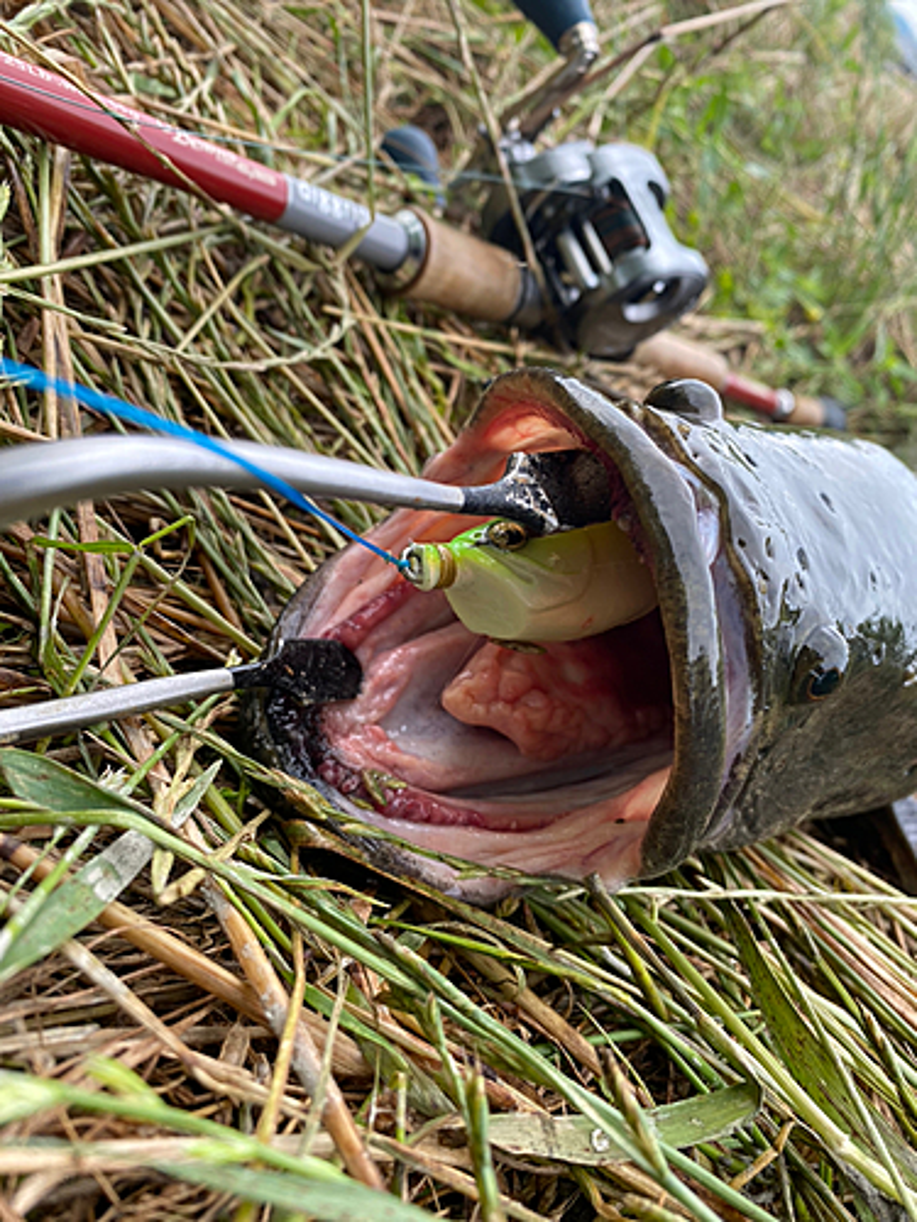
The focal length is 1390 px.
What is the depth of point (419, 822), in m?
0.243
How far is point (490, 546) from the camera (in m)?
0.229
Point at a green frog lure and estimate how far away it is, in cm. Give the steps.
Location: (536, 580)
Opposite edges: (402, 570), (654, 587)
Apparent size = √((654 − 402)² + (587 − 570)²) = 253 px
Actual size ≈ 4.2 cm
Distance from the camera = focal length × actual size ÷ apparent size = 1390 × 4.2 ÷ 253 = 23.1 cm
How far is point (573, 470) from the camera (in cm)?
23.1
